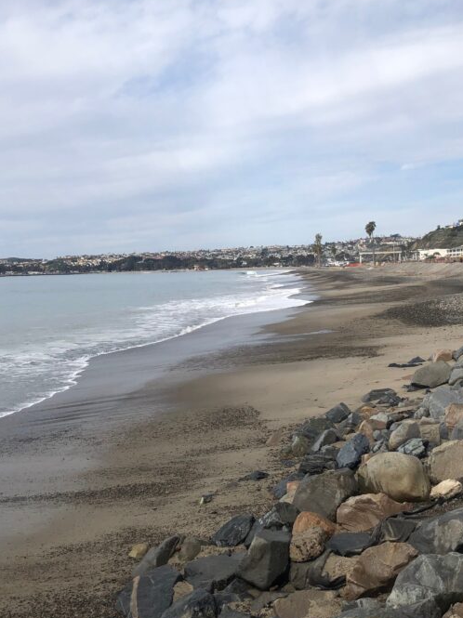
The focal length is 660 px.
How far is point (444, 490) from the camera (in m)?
5.602
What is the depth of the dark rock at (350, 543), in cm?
479.9
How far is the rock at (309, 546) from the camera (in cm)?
482.4
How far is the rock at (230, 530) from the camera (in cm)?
553.5
